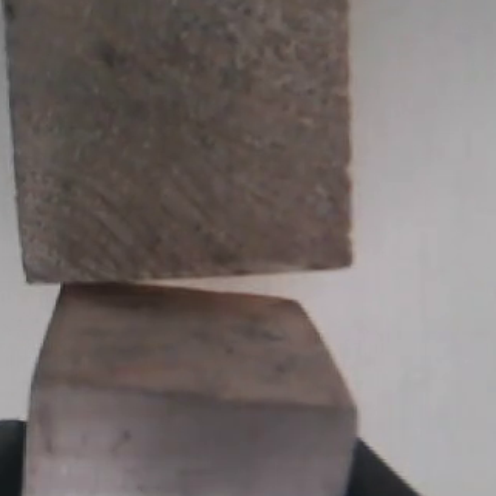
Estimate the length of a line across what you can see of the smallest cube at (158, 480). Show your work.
Actual span: about 3.8 cm
Edges: (23, 470), (343, 494)
Span in the image = sqrt((343 - 23)^2 + (494 - 470)^2) = 321 px
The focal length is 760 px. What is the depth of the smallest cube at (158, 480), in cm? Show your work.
Depth = focal length * actual span / span in the image = 760 * 3.8 / 321 = 9.0 cm
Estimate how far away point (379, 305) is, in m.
0.153
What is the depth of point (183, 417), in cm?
8.7
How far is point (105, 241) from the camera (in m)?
0.103
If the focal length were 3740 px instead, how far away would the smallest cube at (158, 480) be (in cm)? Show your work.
Depth = focal length * actual span / span in the image = 3740 * 3.8 / 321 = 44.3 cm
